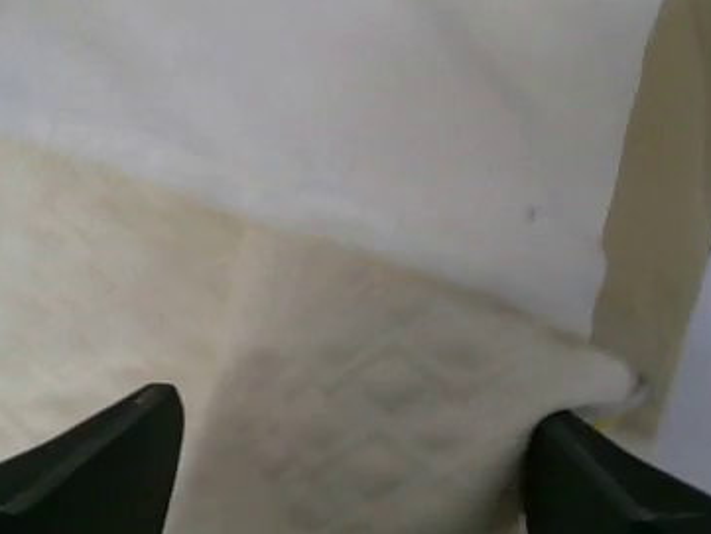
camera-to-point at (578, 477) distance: 4.0 in
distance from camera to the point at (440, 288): 5.5 in
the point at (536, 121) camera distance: 6.1 in
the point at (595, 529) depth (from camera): 3.6 in
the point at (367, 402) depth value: 5.3 in
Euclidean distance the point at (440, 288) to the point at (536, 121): 1.6 in
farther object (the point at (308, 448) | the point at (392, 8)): The point at (392, 8)
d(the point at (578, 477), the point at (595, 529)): 0.4 in
